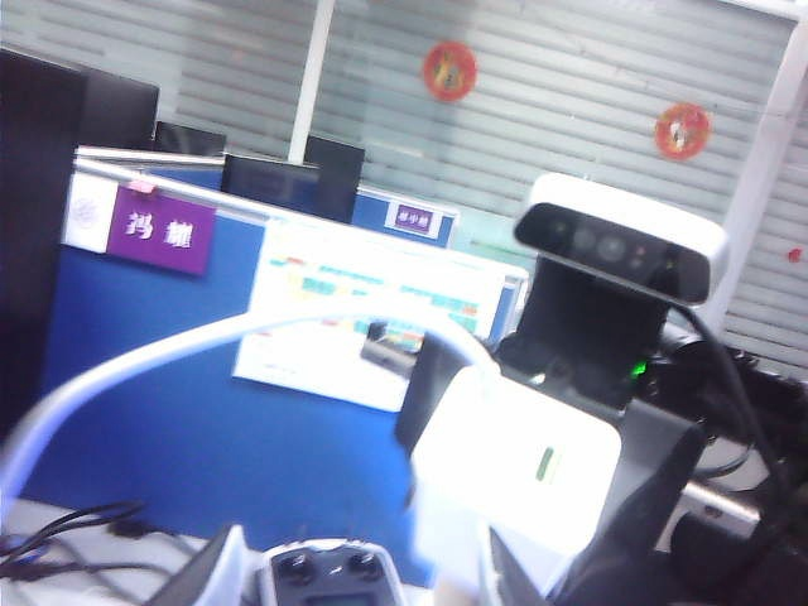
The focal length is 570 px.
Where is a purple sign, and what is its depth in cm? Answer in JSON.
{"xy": [160, 230], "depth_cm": 63.4}
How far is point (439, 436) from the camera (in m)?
0.14
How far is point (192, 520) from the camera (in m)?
0.72
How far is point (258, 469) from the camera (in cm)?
70.2
